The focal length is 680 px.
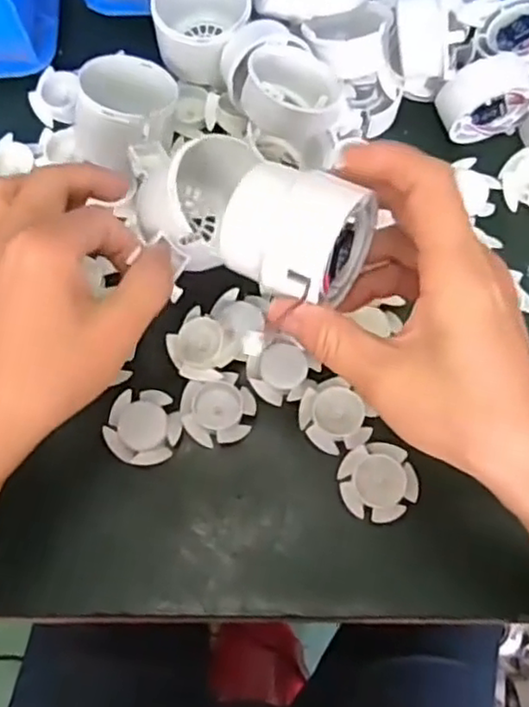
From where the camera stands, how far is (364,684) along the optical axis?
1.801ft

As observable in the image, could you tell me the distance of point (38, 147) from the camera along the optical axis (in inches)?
16.70

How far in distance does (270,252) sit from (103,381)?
0.091 m

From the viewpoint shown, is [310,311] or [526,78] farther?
[526,78]

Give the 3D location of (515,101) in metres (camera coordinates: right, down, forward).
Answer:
(0.152, -0.152, 0.409)

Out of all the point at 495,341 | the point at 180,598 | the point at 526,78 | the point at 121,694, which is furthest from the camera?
the point at 121,694

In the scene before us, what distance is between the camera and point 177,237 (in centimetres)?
32.1

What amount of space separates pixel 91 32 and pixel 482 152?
0.898 ft

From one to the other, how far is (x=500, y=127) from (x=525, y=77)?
3.6 cm

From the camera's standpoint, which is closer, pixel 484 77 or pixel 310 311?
pixel 310 311

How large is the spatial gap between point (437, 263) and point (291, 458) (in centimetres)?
16.9

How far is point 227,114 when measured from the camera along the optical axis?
421 mm

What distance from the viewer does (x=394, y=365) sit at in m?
0.256

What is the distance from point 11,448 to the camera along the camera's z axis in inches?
10.76

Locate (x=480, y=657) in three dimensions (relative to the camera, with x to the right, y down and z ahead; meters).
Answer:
(0.170, 0.239, 0.547)

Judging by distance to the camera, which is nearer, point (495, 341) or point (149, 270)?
point (495, 341)

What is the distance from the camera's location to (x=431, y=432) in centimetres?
25.4

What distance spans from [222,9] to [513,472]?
33.6cm

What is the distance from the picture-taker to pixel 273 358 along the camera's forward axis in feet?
1.263

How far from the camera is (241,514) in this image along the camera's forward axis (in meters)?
0.373

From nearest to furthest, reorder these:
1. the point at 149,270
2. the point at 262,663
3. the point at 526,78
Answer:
the point at 149,270, the point at 526,78, the point at 262,663

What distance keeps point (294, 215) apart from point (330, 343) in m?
0.051

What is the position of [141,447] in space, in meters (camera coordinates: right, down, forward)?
(-0.066, 0.051, 0.371)
